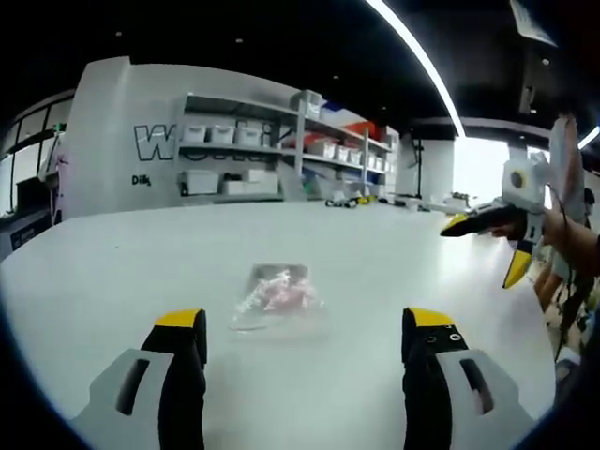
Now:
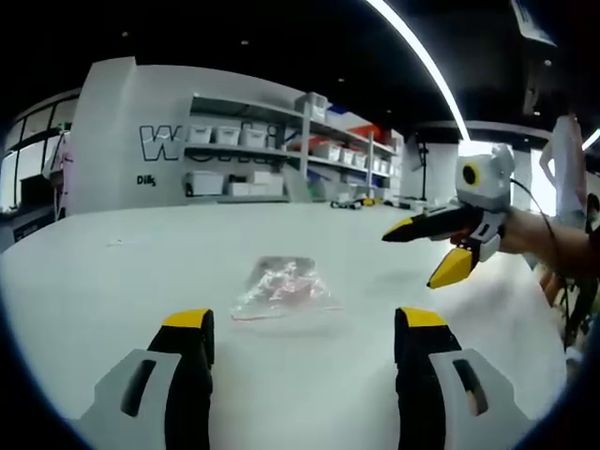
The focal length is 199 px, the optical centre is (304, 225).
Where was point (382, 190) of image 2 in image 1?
[377, 187]
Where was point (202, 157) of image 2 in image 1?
[197, 155]
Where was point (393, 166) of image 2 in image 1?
[388, 162]
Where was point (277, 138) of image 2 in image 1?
[272, 136]
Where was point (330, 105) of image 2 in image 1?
[325, 102]
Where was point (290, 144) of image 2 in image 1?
[285, 142]
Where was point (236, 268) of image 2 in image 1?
[232, 275]
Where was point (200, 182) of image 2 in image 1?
[195, 181]
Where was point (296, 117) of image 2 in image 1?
[291, 115]
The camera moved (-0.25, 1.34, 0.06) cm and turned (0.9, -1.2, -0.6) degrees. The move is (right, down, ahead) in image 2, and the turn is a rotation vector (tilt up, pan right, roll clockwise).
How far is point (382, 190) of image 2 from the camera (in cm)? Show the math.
In image 1: (377, 187)
Lens distortion: small
Without the rotation = (377, 187) rotated by (-0.9, 1.2, 0.6) degrees = (382, 191)
Shift in y = 191 - 190 = 1 px, too small to triangulate
Estimated depth ≈ 400.3 cm
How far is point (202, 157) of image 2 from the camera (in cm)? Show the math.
In image 1: (197, 155)
Lens distortion: too large to triangulate
Estimated depth ≈ 231.6 cm
